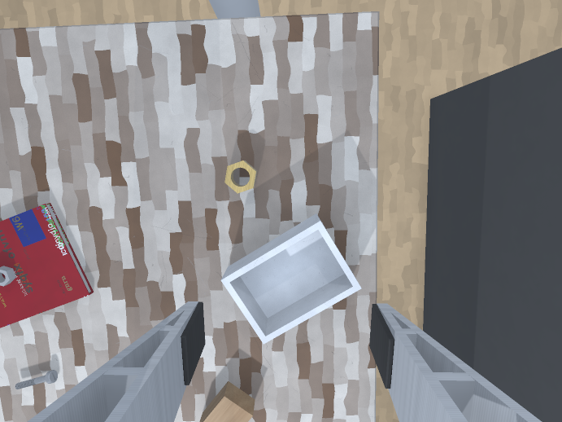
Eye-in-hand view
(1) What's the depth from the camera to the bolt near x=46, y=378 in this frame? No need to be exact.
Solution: 42 cm
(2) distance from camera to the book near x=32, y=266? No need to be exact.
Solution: 41 cm
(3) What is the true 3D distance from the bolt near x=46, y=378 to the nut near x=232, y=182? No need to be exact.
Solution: 34 cm
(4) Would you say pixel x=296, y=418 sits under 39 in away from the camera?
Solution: Yes
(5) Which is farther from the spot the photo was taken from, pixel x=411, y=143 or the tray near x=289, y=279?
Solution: Pixel x=411, y=143
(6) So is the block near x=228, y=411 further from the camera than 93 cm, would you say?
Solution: No
